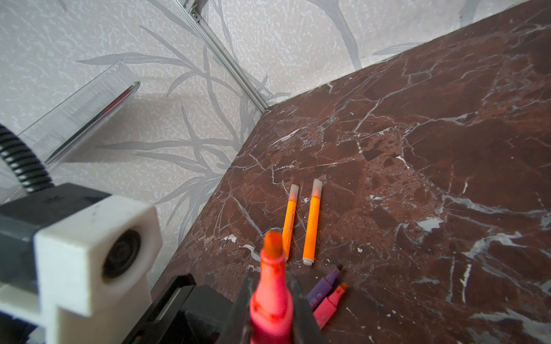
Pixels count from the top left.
<question>For the fingers to point straight at the red-pink pen at x=324, y=312, how much horizontal and vertical travel is needed? (in inches)</question>
<answer>3 in to the right / 5 in down</answer>
<question>Move the jaws to point at the purple pen at x=320, y=290: how far each way? (in inches)</question>
<answer>3 in to the right / 5 in down</answer>
<question>Teleop check — nudging the hand 6 in forward, would it still be short of the purple pen at x=320, y=290? Return a boolean.</question>
<answer>false</answer>
<question>Is the red-pink pen at x=324, y=312 still farther away than 5 in along the line the tool tip is pointing? Return a boolean.</question>
<answer>false</answer>
